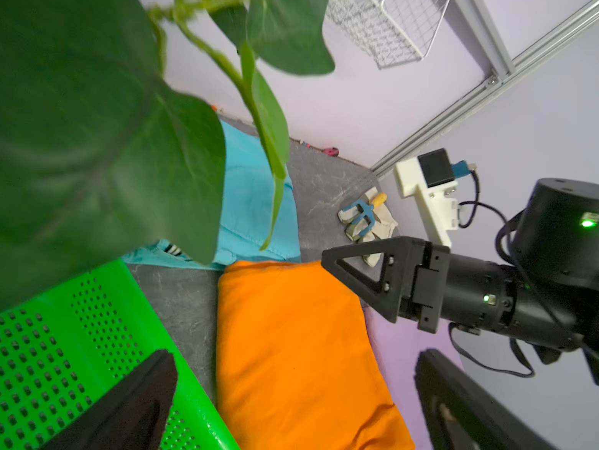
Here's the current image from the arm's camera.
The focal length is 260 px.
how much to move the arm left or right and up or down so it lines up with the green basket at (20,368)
left 21.5 cm and down 10.5 cm
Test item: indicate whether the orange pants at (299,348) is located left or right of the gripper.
right
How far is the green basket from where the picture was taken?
approx. 20.4 cm
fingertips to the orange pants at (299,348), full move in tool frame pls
right 1.2 cm, down 21.7 cm and forward 17.2 cm
